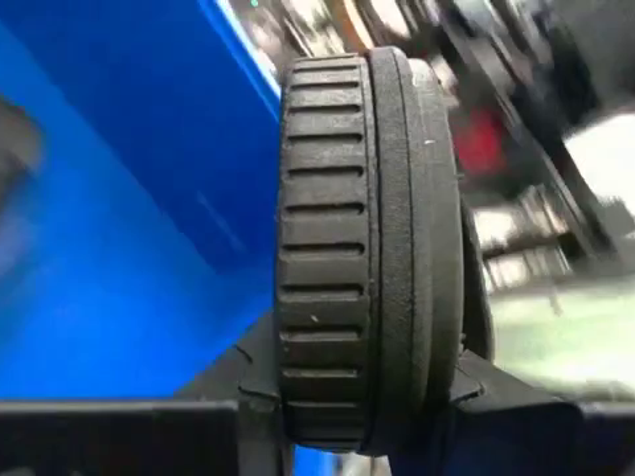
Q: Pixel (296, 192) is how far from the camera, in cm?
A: 7.0 cm
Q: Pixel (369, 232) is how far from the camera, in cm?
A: 7.0 cm
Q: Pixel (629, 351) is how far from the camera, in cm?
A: 240.1 cm
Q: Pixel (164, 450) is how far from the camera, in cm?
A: 3.6 cm
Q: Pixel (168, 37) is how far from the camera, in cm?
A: 35.4 cm
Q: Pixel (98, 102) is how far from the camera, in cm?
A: 40.8 cm
